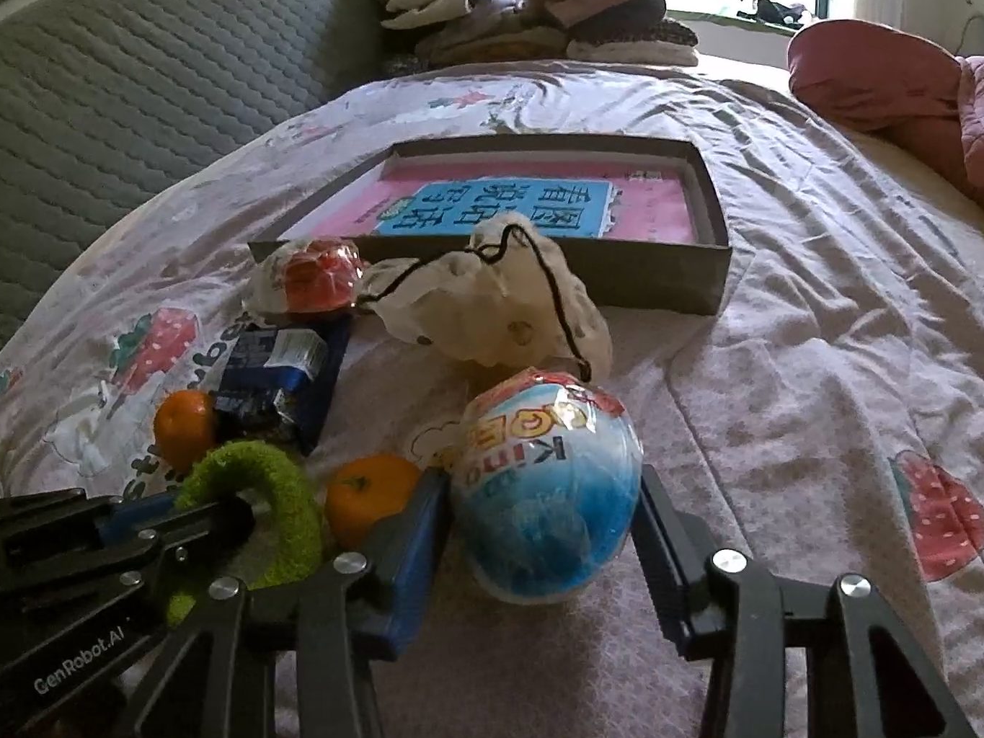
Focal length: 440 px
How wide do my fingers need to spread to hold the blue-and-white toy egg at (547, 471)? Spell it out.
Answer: Forty-four millimetres.
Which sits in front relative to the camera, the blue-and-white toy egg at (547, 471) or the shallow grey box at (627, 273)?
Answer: The blue-and-white toy egg.
